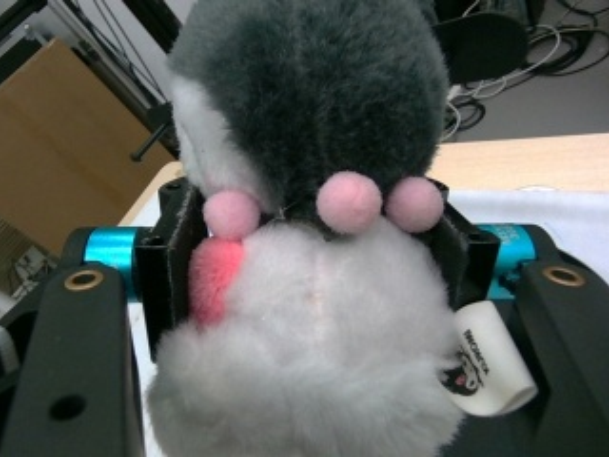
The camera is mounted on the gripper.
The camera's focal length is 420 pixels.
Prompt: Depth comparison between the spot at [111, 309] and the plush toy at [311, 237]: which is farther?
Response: The plush toy at [311, 237].

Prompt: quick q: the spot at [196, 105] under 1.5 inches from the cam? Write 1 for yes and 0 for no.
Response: 0

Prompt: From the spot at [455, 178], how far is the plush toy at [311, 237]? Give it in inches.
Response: Roughly 12.7 inches.

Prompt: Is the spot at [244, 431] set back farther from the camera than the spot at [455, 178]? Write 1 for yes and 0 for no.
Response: 0

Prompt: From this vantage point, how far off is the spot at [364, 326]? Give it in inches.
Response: Roughly 3.1 inches.

